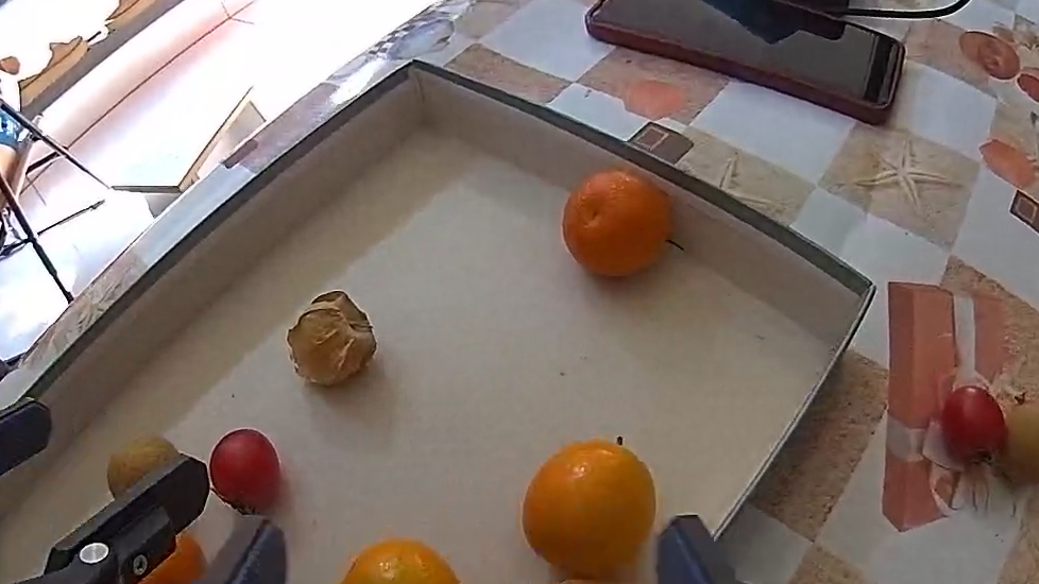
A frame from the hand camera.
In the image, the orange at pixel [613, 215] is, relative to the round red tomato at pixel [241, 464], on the right.
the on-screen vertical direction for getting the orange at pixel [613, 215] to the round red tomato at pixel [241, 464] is down
